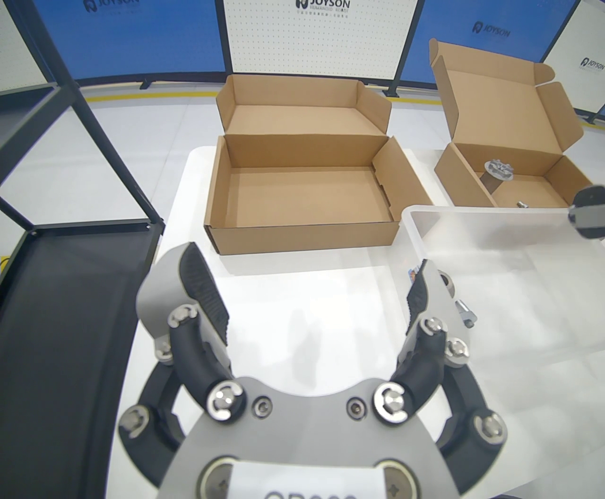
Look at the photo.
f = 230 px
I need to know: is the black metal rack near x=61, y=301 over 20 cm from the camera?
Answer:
Yes.
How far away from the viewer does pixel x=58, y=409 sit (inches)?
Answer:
12.0 in or so.
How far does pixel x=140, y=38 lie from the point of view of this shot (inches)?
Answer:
Estimated at 53.2 in.
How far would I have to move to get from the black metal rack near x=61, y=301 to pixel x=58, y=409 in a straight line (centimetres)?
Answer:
~19.0 cm
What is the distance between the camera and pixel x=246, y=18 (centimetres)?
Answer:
Maybe 137.0 cm.
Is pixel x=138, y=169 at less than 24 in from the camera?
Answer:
No.
